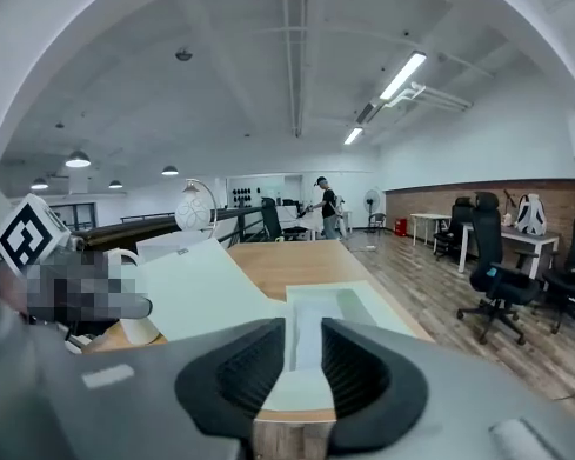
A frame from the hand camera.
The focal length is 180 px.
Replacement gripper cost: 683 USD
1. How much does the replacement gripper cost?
It costs 683 USD.
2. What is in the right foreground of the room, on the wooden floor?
A black office chair
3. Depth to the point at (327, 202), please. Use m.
Depth: 3.51 m.
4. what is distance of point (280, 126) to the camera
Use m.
Looks like 5.15 m.
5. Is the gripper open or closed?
The gripper is open.
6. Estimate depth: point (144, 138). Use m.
Depth: 4.60 m.
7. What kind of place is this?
An open office or workshop
